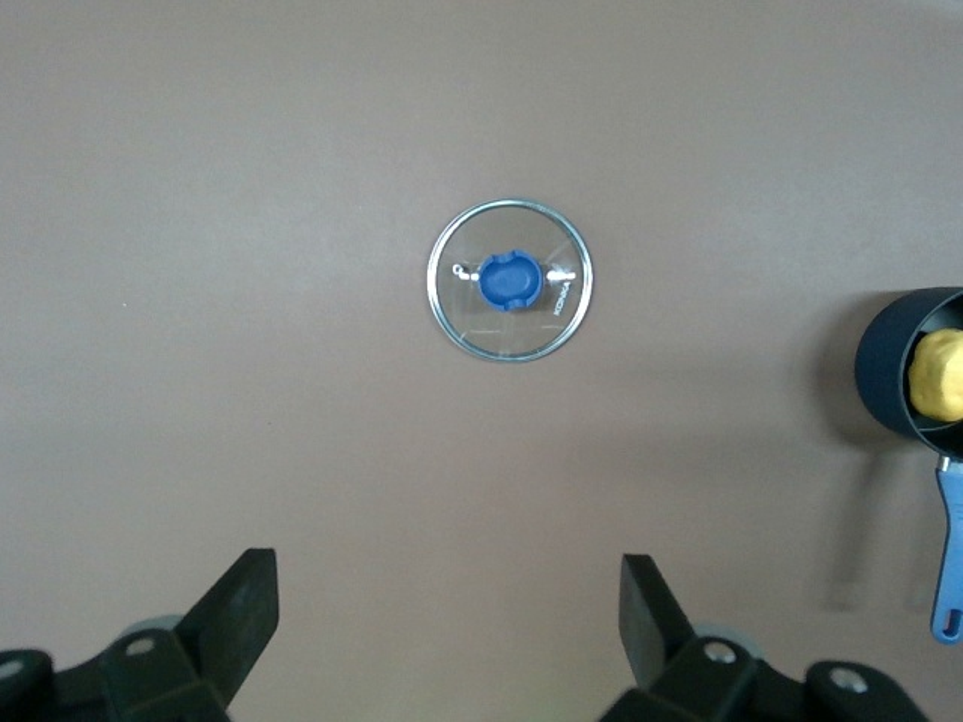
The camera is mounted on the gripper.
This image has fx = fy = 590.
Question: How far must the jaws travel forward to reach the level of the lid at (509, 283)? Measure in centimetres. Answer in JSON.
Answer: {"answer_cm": 41.5}

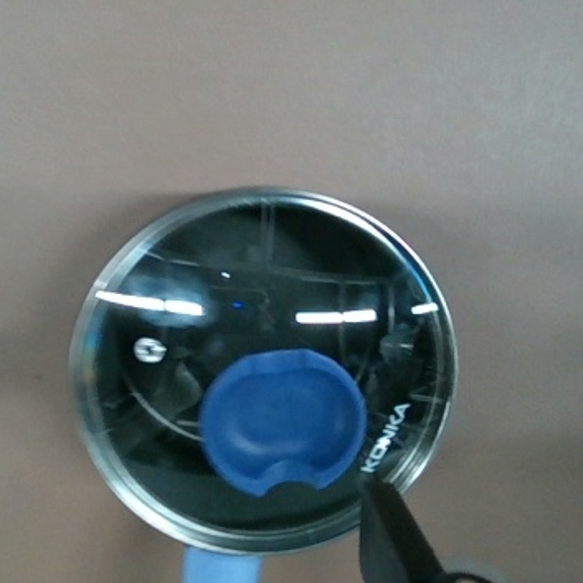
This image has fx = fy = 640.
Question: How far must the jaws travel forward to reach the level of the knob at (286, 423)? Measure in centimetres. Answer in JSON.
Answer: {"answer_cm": 7.7}

